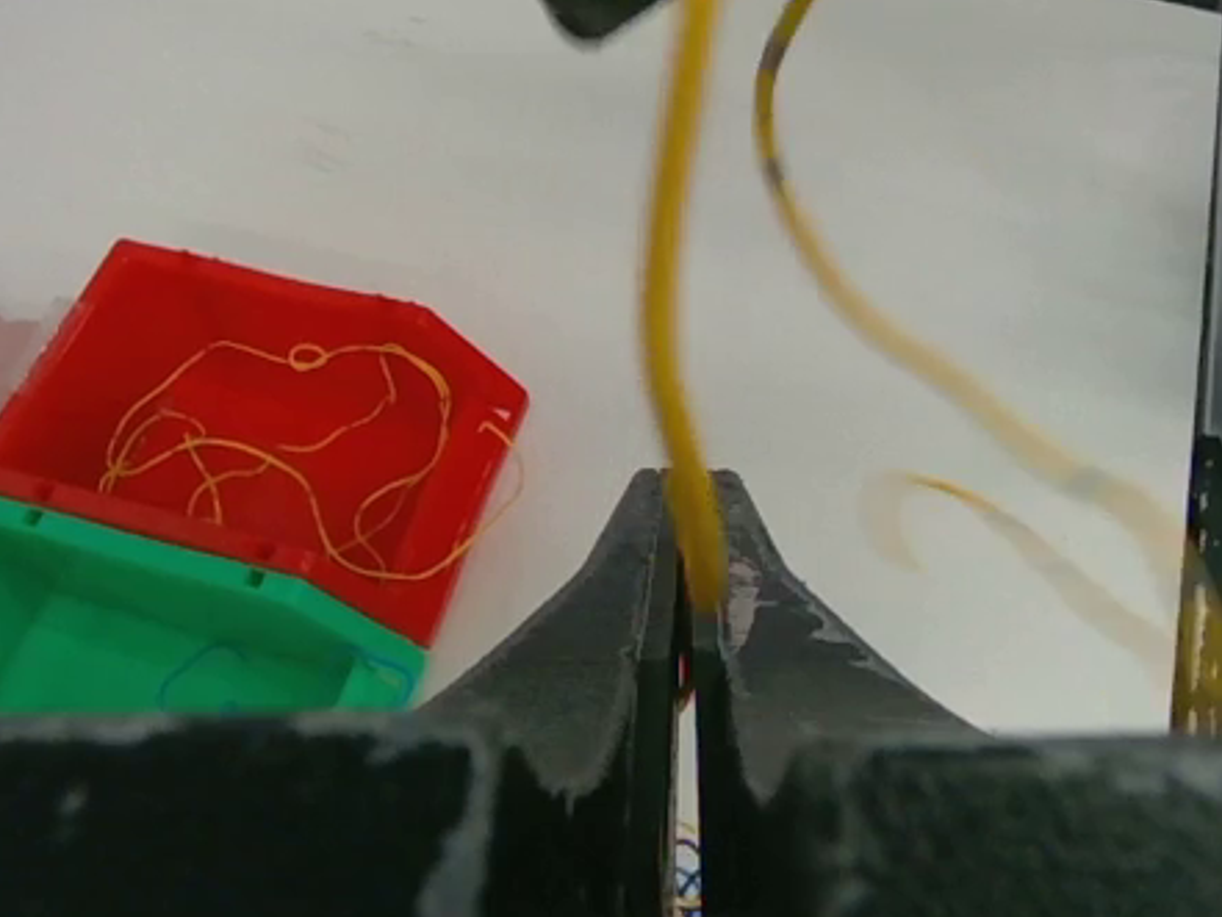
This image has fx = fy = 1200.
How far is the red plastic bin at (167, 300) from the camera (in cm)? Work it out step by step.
Real span ≈ 18.4 cm
Edges: (50, 344), (486, 498)
Span in the image = √((486 - 50)² + (498 - 344)²) = 462 px
Depth = focal length × real span / span in the image = 1200 × 18.4 / 462 = 47.8 cm
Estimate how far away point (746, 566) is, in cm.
10.8
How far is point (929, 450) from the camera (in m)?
0.551
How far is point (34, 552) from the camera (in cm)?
45.2
